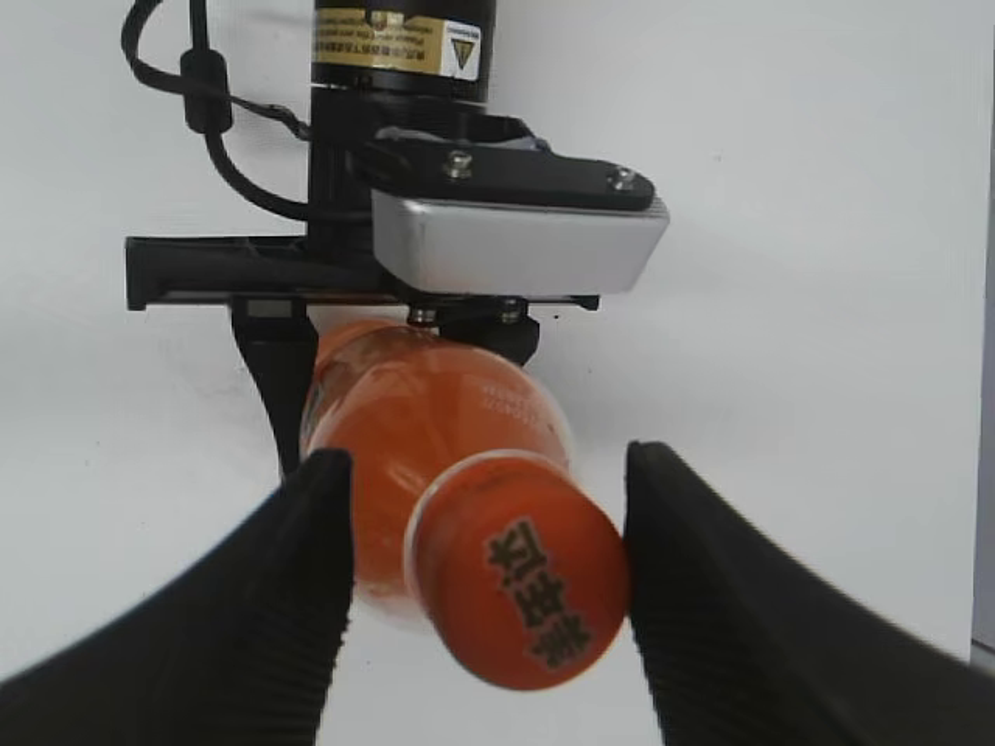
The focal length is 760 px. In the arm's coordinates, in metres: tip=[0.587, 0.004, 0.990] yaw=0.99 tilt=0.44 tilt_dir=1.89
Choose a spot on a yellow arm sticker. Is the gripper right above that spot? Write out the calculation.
Yellow arm sticker: at (400, 34)
Going straight down, the gripper lands at: (495, 508)
Offset right in the image: about 0.004 m
Offset up in the image: about 0.105 m
Image right, in the arm's axes = (cos(yaw), sin(yaw)) = (cos(0.99), sin(0.99)) = (0.549, 0.836)
Image up, in the arm's axes = (-sin(yaw), cos(yaw)) = (-0.836, 0.549)
Move = offset right * image right + offset up * image up = 0.004 * (0.549, 0.836) + 0.105 * (-0.836, 0.549) = (-0.086, 0.061) m
New position = tip + move = (0.587, 0.004) + (-0.086, 0.061) = (0.501, 0.065) m
Distance to move = sqrt((-0.086)^2 + 0.061^2) = 0.105 m
Lined up (within 0.02 m)? 0.105 >= 0.02, so no
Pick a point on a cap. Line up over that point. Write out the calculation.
Cap: at (532, 588)
Going straight down, the gripper lands at: (495, 508)
Offset right in the image: about -0.001 m
Offset up in the image: about -0.006 m
Image right, in the arm's axes = (cos(yaw), sin(yaw)) = (cos(0.99), sin(0.99)) = (0.549, 0.836)
Image up, in the arm's axes = (-sin(yaw), cos(yaw)) = (-0.836, 0.549)
Move = offset right * image right + offset up * image up = -0.001 * (0.549, 0.836) + (-0.006) * (-0.836, 0.549) = (0.004, -0.004) m
New position = tip + move = (0.587, 0.004) + (0.004, -0.004) = (0.591, 0.000) m
Distance to move = sqrt(0.004^2 + (-0.004)^2) = 0.006 m
Lined up before moving (within 0.02 m)? 0.006 < 0.02, so yes
